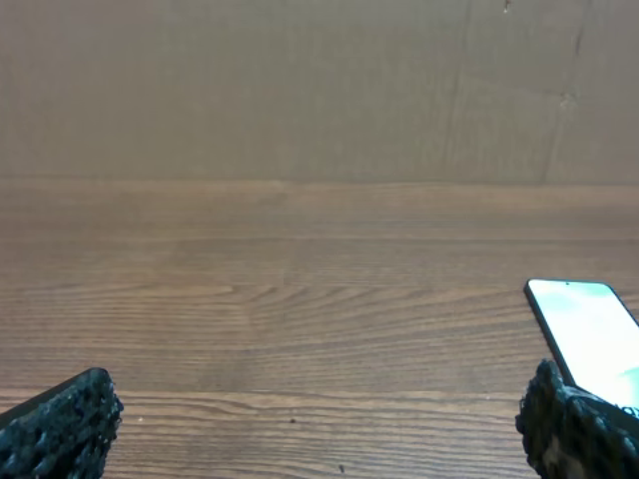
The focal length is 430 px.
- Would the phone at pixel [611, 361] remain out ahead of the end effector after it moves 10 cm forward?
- yes
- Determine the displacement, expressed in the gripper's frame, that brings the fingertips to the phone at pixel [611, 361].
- right by 21.0 cm, then down by 14.7 cm, then forward by 17.4 cm
